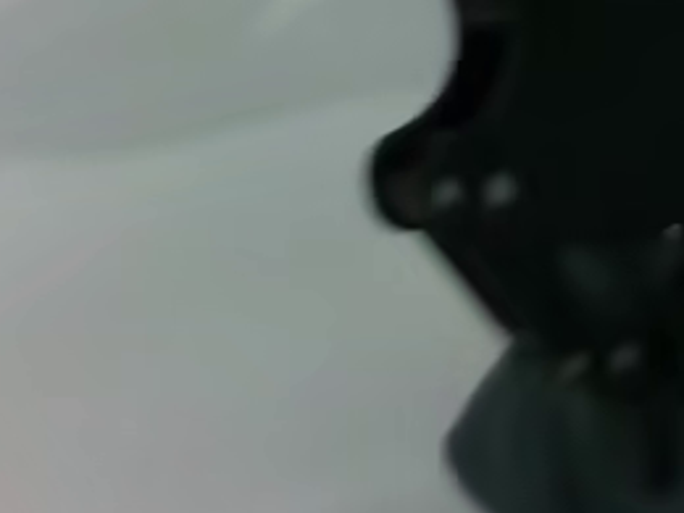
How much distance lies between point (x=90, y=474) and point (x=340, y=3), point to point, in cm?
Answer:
17.9 cm
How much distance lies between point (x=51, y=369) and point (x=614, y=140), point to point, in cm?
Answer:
18.5 cm
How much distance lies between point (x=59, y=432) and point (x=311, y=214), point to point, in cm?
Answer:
8.7 cm
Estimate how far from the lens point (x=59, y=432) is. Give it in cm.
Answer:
38.4 cm
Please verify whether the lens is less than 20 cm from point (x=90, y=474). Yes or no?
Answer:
no
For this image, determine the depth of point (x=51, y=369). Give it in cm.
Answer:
40.0 cm
